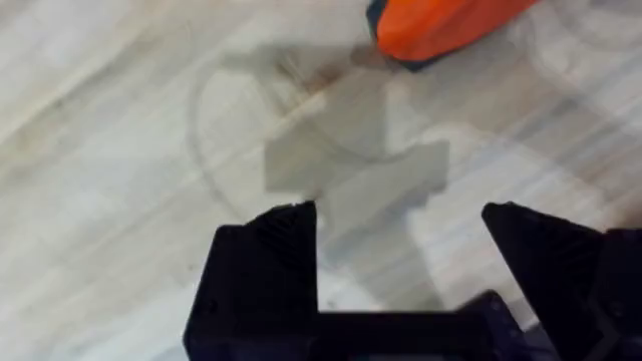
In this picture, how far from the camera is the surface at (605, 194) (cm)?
39.7 centimetres or so.
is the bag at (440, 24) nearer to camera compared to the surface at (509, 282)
Yes
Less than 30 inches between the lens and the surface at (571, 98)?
Yes
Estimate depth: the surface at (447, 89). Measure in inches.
Looks like 14.5 inches.
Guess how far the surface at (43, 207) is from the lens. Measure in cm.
38.2 centimetres or so.
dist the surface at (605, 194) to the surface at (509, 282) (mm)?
Straight line: 140 millimetres.
